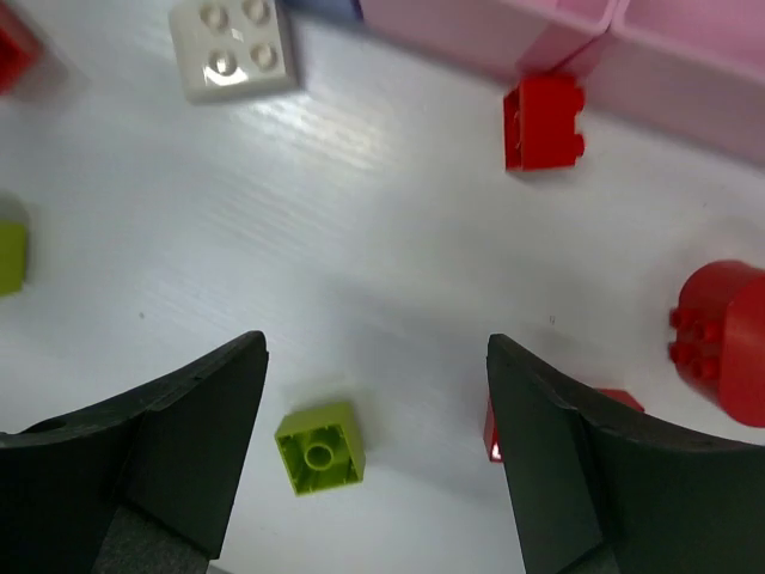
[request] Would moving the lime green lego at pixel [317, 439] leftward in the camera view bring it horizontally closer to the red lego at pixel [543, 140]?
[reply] No
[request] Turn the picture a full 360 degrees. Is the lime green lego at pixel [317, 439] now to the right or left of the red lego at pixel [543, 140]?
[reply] Left
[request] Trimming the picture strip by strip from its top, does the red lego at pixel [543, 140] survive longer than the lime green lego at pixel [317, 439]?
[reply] No
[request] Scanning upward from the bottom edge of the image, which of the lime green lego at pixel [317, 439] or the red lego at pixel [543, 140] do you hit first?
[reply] The lime green lego
